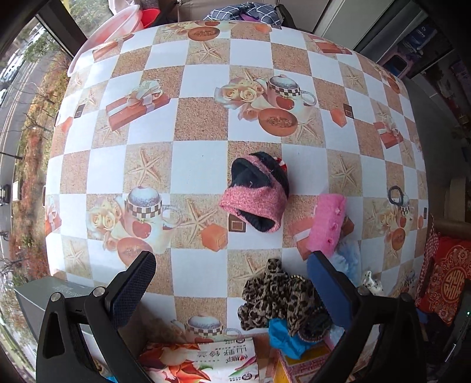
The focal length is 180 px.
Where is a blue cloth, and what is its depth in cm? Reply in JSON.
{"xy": [282, 336], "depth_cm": 16.5}
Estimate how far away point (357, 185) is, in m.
0.22
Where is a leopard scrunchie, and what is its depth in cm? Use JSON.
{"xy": [276, 292], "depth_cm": 16.4}
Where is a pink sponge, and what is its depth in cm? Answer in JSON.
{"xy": [326, 224], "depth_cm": 17.6}
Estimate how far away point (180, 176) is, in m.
0.20
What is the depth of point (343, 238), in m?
0.21
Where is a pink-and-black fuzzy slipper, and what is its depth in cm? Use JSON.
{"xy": [256, 194], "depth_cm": 15.6}
